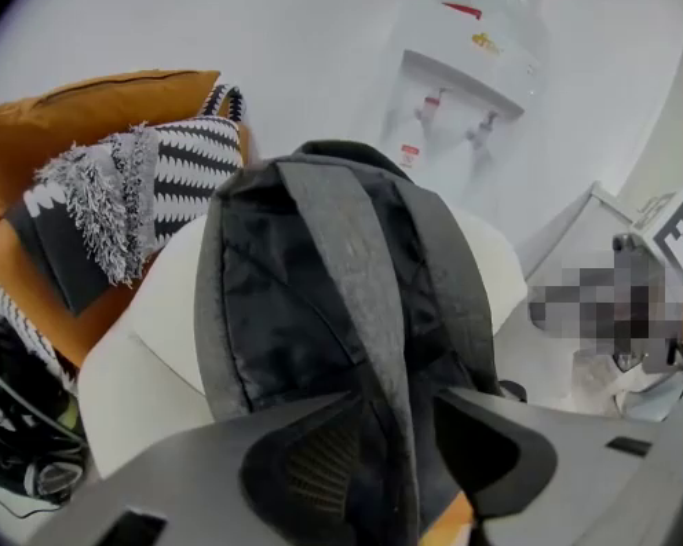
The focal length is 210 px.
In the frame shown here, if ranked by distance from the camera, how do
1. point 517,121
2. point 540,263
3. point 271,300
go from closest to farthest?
1. point 271,300
2. point 517,121
3. point 540,263

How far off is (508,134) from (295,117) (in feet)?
1.831

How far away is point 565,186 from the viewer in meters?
0.517

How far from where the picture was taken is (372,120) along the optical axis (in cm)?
30.2

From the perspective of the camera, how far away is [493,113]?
0.258 meters

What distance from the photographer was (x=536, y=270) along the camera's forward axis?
0.781 metres

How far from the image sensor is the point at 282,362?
0.521ft

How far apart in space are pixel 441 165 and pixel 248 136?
0.580 meters

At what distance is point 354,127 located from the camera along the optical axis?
0.554 m

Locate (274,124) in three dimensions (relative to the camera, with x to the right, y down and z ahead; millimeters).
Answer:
(-215, -445, 565)

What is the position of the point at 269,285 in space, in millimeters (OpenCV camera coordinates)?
(-59, 10, 169)

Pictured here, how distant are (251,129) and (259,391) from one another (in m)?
0.720

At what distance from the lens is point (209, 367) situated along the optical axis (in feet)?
0.438

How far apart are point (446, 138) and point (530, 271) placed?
3.149 feet

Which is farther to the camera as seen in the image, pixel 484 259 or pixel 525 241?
pixel 525 241

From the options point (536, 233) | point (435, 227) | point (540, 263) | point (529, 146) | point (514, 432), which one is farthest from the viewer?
point (540, 263)

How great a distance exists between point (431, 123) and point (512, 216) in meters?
0.638

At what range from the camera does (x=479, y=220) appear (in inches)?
12.50

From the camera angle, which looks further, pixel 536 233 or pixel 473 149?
pixel 536 233

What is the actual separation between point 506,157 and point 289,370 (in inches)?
19.58

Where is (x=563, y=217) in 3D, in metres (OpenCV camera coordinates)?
(0.976, -0.280, 0.598)

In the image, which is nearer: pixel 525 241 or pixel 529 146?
pixel 529 146

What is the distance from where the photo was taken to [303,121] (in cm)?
55.7
